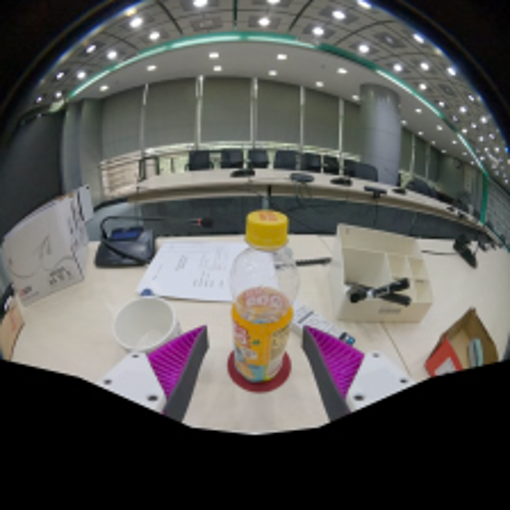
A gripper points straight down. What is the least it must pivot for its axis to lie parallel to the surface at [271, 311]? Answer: 3 deg.
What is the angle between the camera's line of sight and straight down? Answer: 59 deg.
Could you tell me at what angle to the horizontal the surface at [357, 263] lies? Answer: 85 deg.
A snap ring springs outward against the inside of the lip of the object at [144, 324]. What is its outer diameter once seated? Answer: 87 millimeters.
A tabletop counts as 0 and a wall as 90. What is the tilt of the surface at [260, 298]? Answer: 80 deg.
